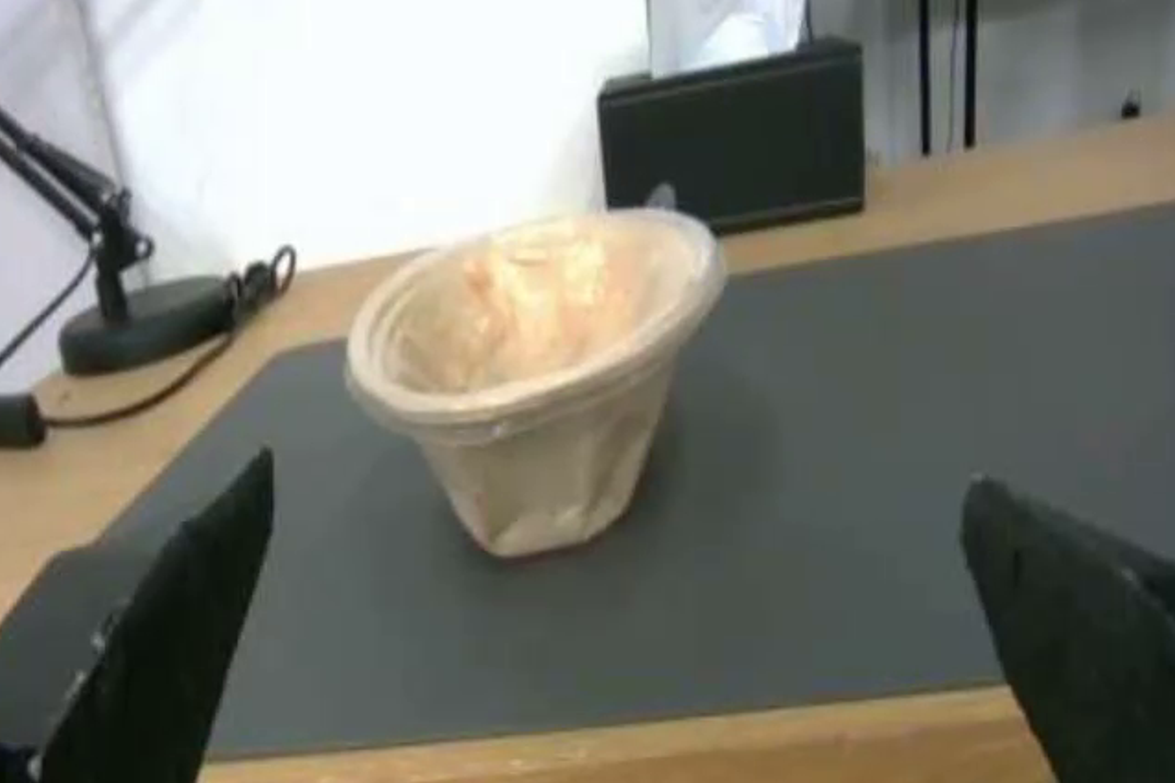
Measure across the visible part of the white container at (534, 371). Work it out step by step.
Real size ≈ 13.9 cm
Endpoints: (430, 459), (705, 228)
Size in the image = √((705 − 430)² + (459 − 228)²) = 359 px
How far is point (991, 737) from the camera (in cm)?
25.1
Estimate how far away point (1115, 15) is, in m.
2.566
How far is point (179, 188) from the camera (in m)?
0.889
